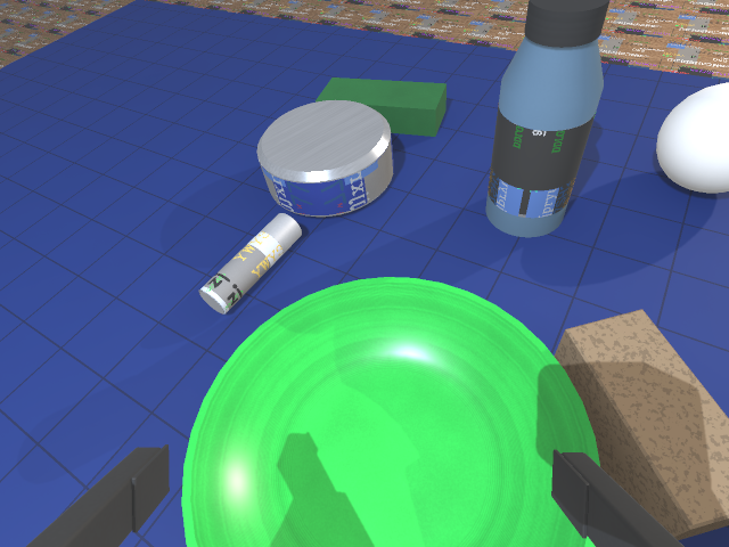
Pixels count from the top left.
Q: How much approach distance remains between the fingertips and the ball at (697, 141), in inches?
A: 4.7 inches
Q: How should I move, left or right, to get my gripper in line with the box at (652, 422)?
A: Right
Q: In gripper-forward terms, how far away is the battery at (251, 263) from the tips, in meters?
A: 0.130 meters
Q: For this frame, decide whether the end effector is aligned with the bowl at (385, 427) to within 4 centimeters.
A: Yep
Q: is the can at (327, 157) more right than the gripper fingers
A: Nope
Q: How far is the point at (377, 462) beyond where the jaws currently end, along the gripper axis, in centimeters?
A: 6.3 centimeters
